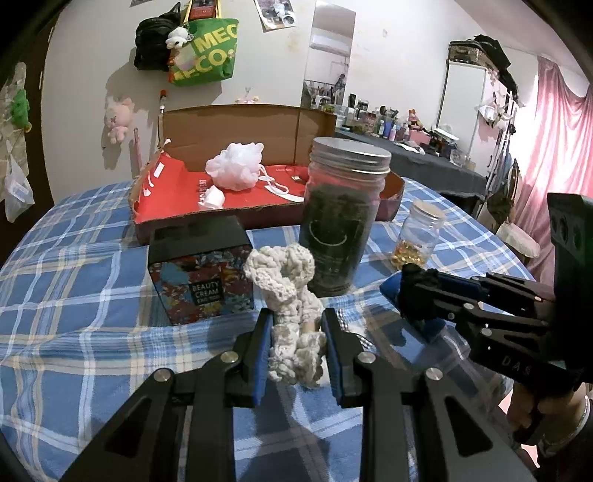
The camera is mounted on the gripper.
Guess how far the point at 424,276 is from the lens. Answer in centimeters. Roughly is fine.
Along the camera's viewing axis, the point at 424,276 is 15 centimeters out.
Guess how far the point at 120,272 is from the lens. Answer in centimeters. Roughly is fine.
Along the camera's viewing axis, the point at 120,272 is 18 centimeters out.
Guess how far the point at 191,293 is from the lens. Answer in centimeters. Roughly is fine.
Along the camera's viewing axis, the point at 191,293 is 14 centimeters out.
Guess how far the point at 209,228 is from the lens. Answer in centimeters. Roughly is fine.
Along the camera's viewing axis, the point at 209,228 is 15 centimeters out.
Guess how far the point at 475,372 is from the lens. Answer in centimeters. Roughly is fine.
Along the camera's viewing axis, the point at 475,372 is 14 centimeters out.
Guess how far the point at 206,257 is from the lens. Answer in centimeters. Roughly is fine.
Along the camera's viewing axis, the point at 206,257 is 13 centimeters out.
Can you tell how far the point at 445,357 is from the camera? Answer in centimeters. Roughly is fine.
In camera coordinates, the point at 445,357 has a depth of 15 centimeters.
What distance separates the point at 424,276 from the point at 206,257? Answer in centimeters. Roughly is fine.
A straight line from the point at 424,276 to the point at 206,257 would be 15 centimeters long.
